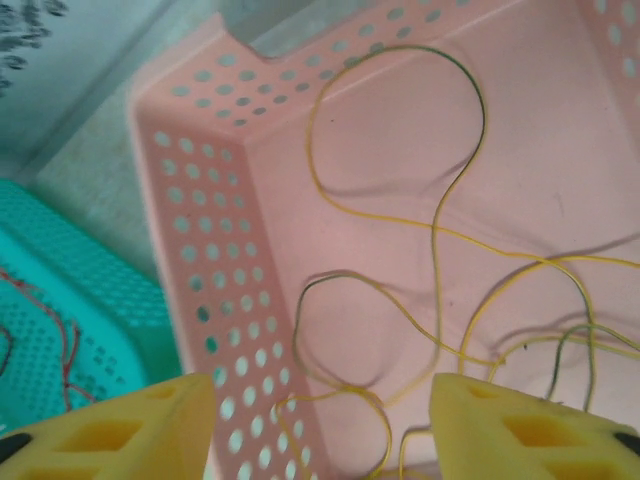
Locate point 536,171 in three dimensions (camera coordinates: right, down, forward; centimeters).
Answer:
(10.3, -3.4, 18.5)

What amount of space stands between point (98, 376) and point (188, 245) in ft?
0.657

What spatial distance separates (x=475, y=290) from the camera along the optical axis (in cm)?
19.7

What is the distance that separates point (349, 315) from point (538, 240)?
0.104 meters

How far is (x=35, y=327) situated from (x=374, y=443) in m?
0.318

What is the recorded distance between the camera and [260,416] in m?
0.191

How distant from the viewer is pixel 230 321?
198mm

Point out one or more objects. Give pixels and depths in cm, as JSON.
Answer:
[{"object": "pink basket", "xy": [200, 230], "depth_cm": 20.1}]

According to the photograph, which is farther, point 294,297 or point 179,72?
point 294,297

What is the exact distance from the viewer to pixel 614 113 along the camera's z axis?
0.171 meters

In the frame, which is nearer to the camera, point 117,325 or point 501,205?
point 117,325

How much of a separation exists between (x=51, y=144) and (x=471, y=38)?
382mm

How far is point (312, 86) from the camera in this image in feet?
0.717

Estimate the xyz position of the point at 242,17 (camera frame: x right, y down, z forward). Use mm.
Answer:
(-51, -149, 257)

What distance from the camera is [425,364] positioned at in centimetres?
20.7

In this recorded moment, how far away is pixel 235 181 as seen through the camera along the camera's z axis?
9.36 inches

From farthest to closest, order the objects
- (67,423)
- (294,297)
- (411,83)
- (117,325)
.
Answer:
(294,297), (411,83), (117,325), (67,423)

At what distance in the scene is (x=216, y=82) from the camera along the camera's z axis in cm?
19.0
